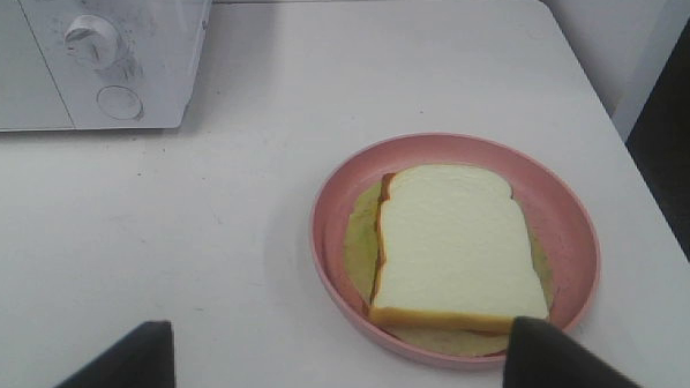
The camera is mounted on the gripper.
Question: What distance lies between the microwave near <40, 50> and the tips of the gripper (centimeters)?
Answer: 43.6 cm

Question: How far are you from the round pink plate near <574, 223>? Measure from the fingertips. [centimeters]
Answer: 36.4 cm

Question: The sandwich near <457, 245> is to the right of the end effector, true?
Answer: yep

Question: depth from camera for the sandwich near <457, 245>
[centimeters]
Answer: 38.5 cm

